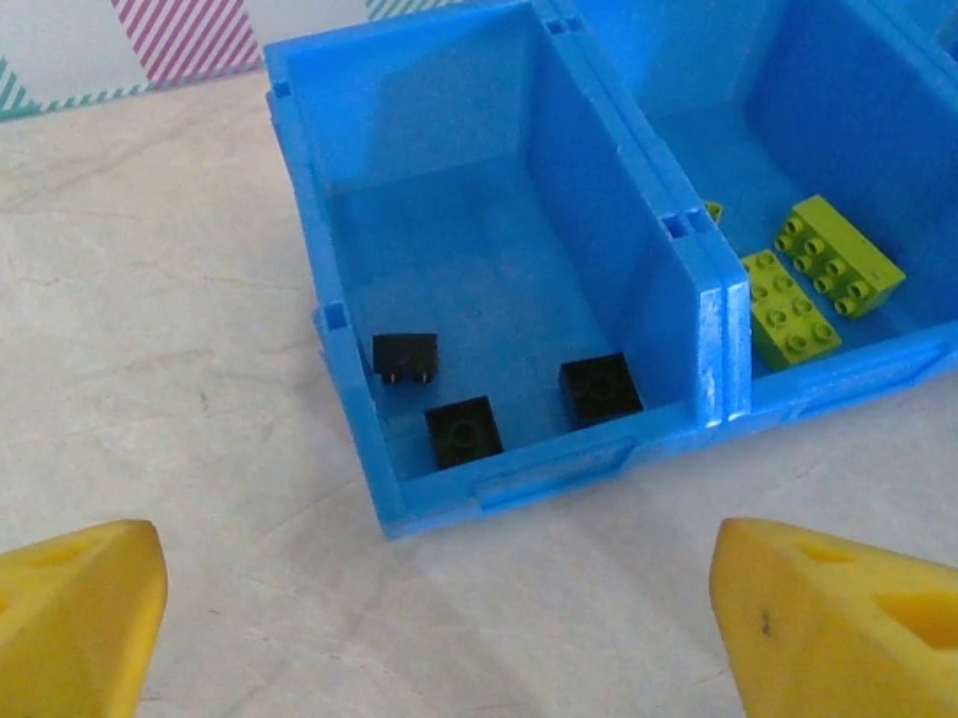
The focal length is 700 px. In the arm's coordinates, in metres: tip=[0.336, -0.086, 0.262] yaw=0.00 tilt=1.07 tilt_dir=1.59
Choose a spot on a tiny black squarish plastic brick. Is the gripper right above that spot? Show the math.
Tiny black squarish plastic brick: at (463, 427)
Where the gripper would land: (454, 710)
Offset right in the picture ≈ 0.008 m
Offset up in the picture ≈ 0.115 m
Picture right, in the arm's axes = (cos(yaw), sin(yaw)) = (cos(0.00), sin(0.00)) = (1.000, 0.000)
Picture up, in the arm's axes = (-sin(yaw), cos(yaw)) = (0.000, 1.000)
Move = offset right * picture right + offset up * picture up = 0.008 * (1.000, 0.000) + 0.115 * (0.000, 1.000) = (0.008, 0.115) m
Goal = tip + move = (0.336, -0.086) + (0.008, 0.115) = (0.344, 0.029) m
Length of the move = sqrt(0.008^2 + 0.115^2) = 0.115 m
Lined up (within 0.02 m)? 0.115 >= 0.02, so no
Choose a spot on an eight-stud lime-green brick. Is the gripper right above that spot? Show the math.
Eight-stud lime-green brick: at (847, 267)
Where the gripper would land: (454, 710)
Offset right in the picture ≈ 0.212 m
Offset up in the picture ≈ 0.194 m
Picture right, in the arm's axes = (cos(yaw), sin(yaw)) = (cos(0.00), sin(0.00)) = (1.000, 0.000)
Picture up, in the arm's axes = (-sin(yaw), cos(yaw)) = (0.000, 1.000)
Move = offset right * picture right + offset up * picture up = 0.212 * (1.000, 0.000) + 0.194 * (0.000, 1.000) = (0.212, 0.194) m
Goal = tip + move = (0.336, -0.086) + (0.212, 0.194) = (0.548, 0.108) m
Length of the move = sqrt(0.212^2 + 0.194^2) = 0.287 m
Lined up (within 0.02 m)? 0.287 >= 0.02, so no
